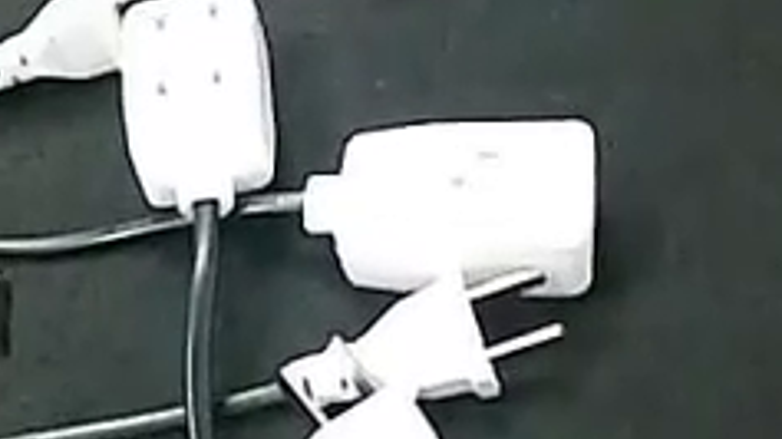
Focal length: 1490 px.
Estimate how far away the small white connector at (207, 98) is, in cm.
30.6
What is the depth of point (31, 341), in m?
0.30
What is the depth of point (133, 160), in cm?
30.4
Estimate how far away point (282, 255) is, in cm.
29.4
